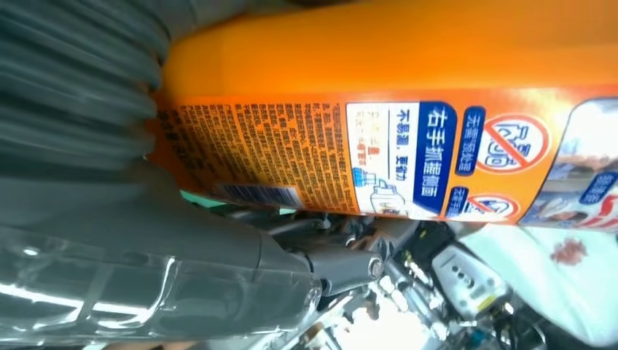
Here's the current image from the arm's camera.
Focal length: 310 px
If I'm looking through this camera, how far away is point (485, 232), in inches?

Point (485, 232) sits about 30.3 in away.

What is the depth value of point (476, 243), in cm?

Roughly 78.7 cm from the viewpoint.

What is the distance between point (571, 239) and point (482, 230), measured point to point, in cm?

About 21.2 cm.

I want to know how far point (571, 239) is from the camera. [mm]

It's roughly 755 mm from the lens.

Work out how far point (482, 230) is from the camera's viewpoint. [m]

Maybe 0.769 m.

